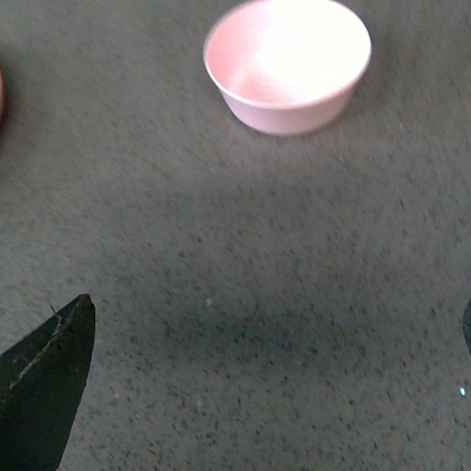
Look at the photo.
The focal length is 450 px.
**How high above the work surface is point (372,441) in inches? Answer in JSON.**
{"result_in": 0}

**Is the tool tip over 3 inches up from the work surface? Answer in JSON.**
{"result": true}

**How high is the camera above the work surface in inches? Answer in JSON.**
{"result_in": 10}

